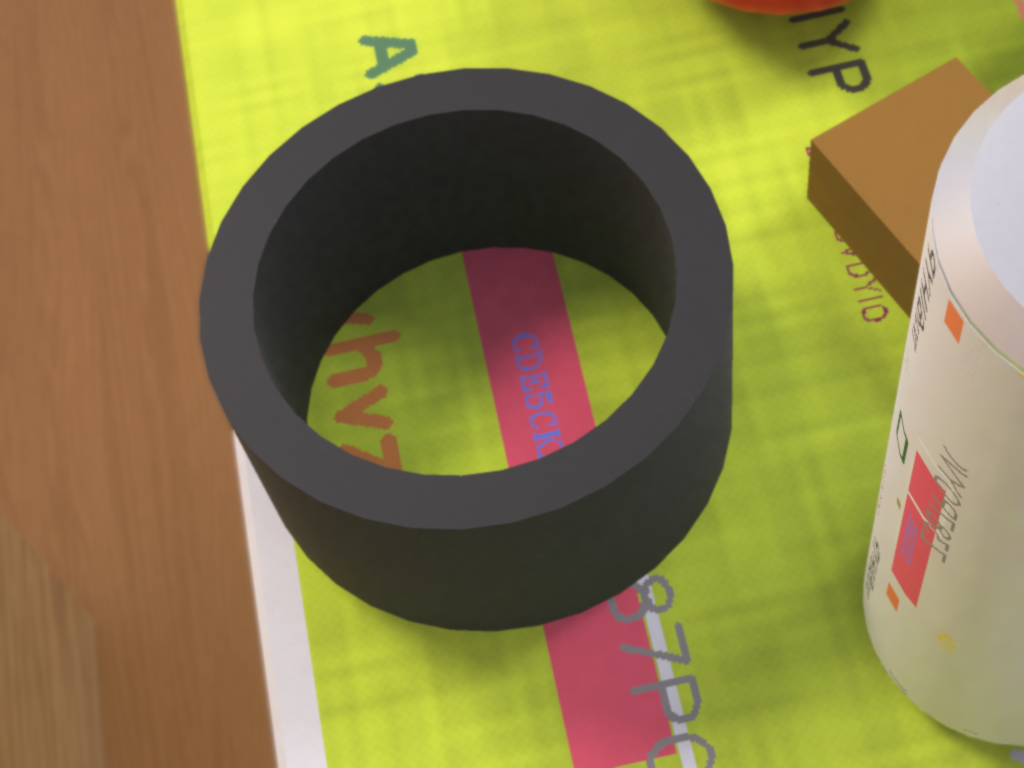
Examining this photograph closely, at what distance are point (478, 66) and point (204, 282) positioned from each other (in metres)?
0.11

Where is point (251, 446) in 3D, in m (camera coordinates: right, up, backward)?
(-0.045, -0.011, -0.307)

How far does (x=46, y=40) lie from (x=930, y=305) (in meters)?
1.35

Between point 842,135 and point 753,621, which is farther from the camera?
point 842,135

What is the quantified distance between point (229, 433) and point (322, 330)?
933 mm

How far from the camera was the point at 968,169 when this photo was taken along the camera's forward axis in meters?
0.22

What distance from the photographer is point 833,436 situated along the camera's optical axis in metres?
0.35

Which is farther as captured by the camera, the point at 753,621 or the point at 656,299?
the point at 656,299

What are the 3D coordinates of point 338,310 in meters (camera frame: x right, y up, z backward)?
(-0.036, 0.015, -0.368)

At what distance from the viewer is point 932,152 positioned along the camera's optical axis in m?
0.35

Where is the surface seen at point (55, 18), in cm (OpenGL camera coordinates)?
(-37.9, 30.4, -148.7)

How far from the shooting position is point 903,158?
353mm

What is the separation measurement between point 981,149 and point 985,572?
6.8 centimetres

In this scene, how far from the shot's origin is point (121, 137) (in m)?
1.42

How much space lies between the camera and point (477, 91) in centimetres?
33.8

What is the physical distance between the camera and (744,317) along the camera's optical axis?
364 mm

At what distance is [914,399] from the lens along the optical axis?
0.805 ft

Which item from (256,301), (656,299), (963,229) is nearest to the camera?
(963,229)

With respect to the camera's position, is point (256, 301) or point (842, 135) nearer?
point (256, 301)

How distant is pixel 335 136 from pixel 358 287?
43mm

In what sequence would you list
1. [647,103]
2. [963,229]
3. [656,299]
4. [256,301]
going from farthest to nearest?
[647,103] → [656,299] → [256,301] → [963,229]

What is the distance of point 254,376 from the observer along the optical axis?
313 mm

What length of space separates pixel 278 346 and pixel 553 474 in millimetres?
70
